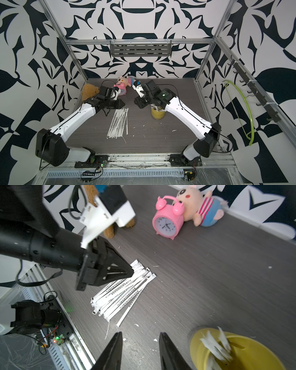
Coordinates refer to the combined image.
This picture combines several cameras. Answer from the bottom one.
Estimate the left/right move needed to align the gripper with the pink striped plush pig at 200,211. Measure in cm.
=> Right by 19.2 cm.
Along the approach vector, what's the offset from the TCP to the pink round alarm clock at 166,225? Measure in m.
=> About 0.349 m.
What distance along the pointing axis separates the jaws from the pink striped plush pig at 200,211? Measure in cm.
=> About 34.4 cm.
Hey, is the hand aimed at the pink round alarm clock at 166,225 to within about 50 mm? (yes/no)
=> No.
